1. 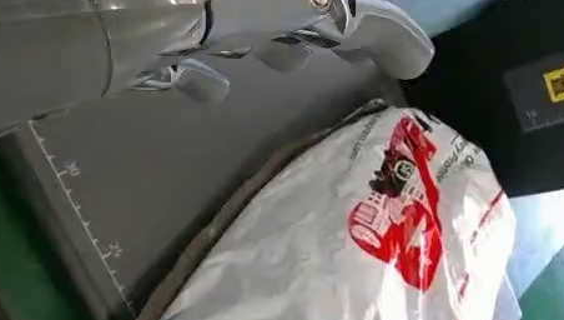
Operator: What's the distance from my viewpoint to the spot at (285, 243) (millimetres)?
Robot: 295
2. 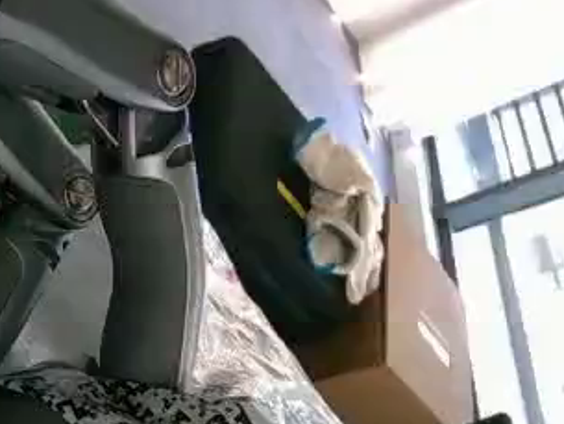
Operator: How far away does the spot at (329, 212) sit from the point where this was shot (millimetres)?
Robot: 766
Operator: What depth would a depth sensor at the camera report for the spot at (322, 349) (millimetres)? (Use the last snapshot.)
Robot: 782
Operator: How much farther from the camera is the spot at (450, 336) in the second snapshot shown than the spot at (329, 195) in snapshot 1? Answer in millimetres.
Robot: 629
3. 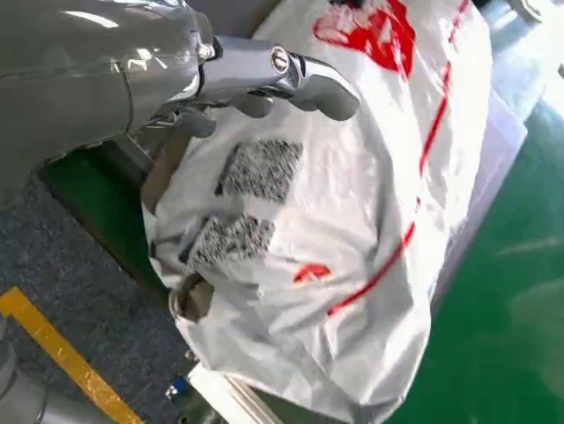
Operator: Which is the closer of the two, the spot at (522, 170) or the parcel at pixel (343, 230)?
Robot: parcel at pixel (343, 230)
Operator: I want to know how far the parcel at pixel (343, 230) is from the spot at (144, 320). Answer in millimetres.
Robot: 777
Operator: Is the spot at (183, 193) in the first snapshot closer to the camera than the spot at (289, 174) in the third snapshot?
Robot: no
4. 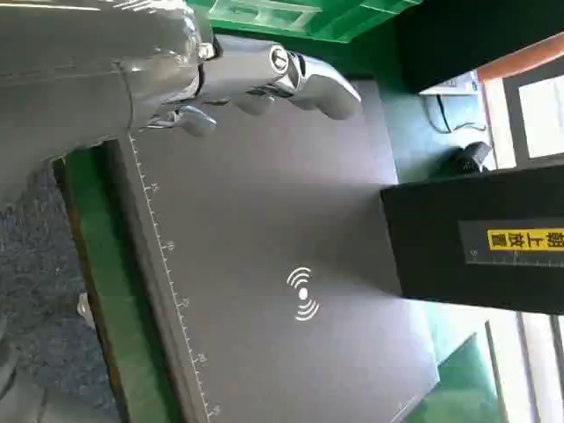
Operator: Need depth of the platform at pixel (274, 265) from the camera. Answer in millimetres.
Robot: 358
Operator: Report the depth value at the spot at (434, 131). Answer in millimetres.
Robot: 635
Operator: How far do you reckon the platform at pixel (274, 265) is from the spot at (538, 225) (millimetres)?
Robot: 249
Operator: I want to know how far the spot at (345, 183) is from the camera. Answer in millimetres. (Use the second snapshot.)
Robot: 781
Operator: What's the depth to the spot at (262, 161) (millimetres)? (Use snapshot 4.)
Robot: 362
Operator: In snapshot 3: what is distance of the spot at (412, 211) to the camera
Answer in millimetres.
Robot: 204
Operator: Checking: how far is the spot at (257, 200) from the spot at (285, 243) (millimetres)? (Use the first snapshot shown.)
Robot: 37
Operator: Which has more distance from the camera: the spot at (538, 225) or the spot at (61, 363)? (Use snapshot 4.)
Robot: spot at (61, 363)
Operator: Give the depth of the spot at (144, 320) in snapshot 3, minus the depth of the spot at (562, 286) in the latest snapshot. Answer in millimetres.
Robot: 490
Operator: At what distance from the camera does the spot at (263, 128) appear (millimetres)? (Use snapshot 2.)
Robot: 758
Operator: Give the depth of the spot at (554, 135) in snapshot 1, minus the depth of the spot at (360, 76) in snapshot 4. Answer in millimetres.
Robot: -96
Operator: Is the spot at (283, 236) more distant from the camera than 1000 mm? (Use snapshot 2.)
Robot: no
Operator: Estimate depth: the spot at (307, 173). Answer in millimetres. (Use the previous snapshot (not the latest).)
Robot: 185
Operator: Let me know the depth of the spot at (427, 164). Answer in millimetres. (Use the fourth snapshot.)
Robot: 605
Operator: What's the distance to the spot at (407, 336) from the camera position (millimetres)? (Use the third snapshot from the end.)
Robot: 815
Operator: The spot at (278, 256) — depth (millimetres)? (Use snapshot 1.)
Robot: 289
